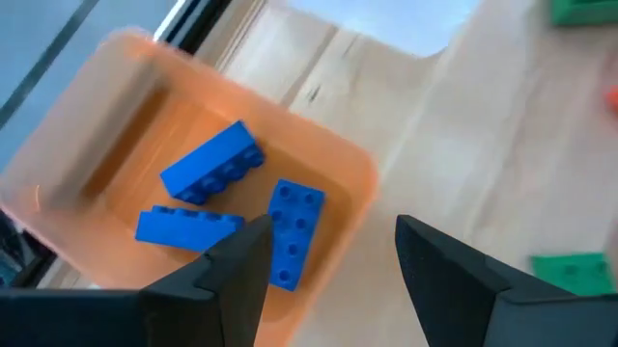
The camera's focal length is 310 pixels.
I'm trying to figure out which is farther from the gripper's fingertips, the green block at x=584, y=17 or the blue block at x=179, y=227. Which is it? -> the green block
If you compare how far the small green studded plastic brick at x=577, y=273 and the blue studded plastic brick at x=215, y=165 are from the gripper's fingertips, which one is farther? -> the small green studded plastic brick
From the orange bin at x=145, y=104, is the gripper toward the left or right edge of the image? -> right
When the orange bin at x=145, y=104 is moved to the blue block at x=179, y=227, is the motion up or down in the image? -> down
